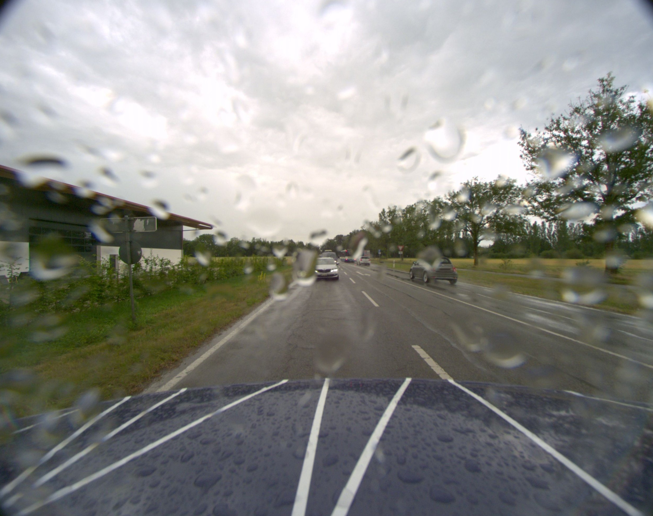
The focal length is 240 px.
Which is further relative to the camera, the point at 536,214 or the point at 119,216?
the point at 119,216

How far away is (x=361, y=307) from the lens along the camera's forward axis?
24.7 feet

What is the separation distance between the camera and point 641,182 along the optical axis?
47.8 feet

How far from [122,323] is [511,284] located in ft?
58.9

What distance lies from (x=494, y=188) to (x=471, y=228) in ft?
17.9

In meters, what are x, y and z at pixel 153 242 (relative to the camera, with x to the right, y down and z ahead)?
(-23.59, -2.14, 32.85)

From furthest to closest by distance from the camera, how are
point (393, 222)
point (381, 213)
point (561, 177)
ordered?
point (381, 213) → point (393, 222) → point (561, 177)

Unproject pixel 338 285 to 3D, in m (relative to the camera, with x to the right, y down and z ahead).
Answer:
(0.67, 1.49, 12.82)

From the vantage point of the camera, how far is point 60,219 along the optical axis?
21.5m

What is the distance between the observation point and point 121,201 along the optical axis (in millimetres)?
21918

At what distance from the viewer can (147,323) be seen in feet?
20.7

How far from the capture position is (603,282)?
1437 cm

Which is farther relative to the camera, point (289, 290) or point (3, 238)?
point (3, 238)

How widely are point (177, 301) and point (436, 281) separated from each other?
1173cm

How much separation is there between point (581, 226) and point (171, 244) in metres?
46.4

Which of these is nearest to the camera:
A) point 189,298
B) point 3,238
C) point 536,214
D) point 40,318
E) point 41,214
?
point 40,318

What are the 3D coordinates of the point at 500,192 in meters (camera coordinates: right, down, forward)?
(21.14, -7.90, 28.96)

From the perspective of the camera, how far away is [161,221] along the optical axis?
3468 cm

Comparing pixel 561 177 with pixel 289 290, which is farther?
pixel 561 177

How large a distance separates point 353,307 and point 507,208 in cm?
2999

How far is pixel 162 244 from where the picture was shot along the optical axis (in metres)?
34.8

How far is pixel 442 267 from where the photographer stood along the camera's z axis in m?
11.4

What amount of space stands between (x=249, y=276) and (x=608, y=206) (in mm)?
26176
